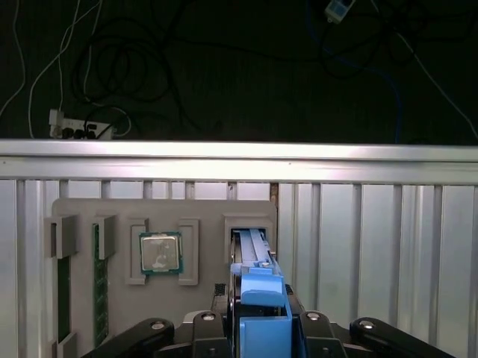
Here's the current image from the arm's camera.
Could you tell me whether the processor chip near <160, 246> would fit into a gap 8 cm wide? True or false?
True.

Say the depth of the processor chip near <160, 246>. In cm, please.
26.0 cm.

